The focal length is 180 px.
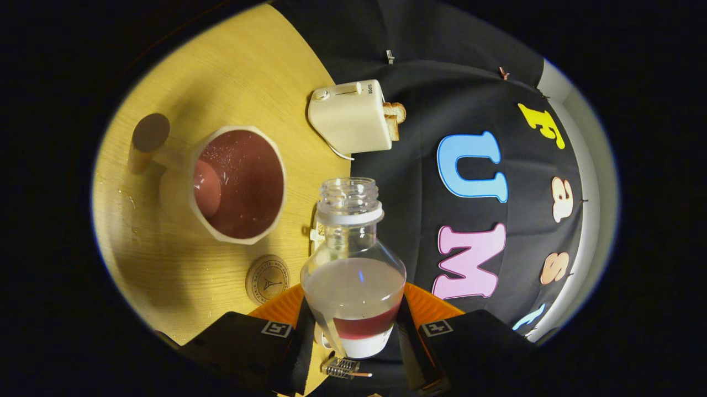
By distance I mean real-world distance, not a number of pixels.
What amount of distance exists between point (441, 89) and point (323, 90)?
2.172 ft

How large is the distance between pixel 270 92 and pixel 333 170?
0.954 feet

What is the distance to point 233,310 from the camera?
137 mm

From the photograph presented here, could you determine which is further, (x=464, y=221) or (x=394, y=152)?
(x=394, y=152)

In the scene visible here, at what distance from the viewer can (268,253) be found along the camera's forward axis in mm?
222

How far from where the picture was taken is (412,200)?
62.0cm

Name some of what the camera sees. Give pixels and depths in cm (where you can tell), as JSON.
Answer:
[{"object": "toast", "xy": [395, 119], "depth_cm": 34.9}, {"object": "toaster", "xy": [351, 116], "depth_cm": 31.2}, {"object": "cup", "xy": [237, 184]}]

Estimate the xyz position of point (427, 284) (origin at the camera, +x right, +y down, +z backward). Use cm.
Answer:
(26.0, 33.9, -58.0)

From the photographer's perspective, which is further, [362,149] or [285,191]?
[362,149]

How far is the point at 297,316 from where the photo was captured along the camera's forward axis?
0.261ft

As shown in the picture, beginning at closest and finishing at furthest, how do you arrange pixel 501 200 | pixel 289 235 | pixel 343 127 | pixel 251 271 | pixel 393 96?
pixel 251 271, pixel 289 235, pixel 343 127, pixel 501 200, pixel 393 96

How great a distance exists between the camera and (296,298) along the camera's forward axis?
0.101 meters

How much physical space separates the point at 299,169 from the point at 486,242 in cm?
67.7

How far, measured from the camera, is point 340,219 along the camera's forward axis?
81mm

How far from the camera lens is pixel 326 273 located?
87 millimetres

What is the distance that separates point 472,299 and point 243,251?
31.31 inches

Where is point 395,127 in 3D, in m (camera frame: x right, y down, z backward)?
(0.085, -0.206, -0.371)

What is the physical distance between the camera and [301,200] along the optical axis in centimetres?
32.1
